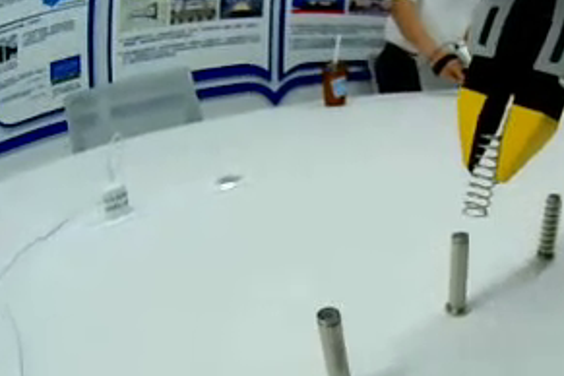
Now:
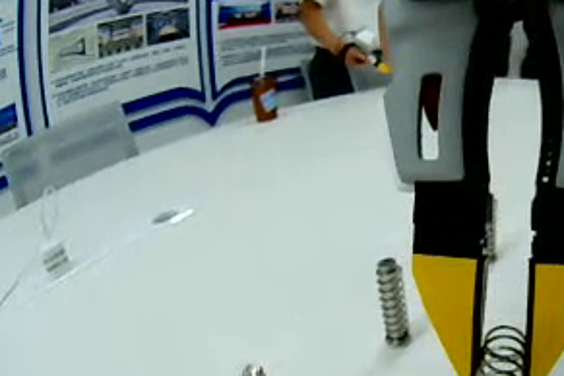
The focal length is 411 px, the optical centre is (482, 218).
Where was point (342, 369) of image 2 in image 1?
[400, 333]
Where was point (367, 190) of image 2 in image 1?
[433, 181]
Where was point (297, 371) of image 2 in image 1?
[357, 327]
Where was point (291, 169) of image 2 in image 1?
[359, 153]
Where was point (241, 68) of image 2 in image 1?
[313, 53]
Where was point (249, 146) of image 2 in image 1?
[317, 125]
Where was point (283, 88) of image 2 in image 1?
[353, 78]
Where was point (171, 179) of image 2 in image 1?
[237, 146]
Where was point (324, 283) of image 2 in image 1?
[389, 257]
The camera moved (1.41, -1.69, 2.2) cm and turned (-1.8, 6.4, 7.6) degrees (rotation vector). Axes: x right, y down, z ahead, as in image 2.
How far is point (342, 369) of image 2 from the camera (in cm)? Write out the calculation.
In image 1: (400, 333)
Lens distortion: too large to triangulate
Estimated depth ≈ 22.6 cm
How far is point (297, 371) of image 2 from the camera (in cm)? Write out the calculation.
In image 1: (357, 327)
Lens distortion: too large to triangulate
Estimated depth ≈ 22.0 cm
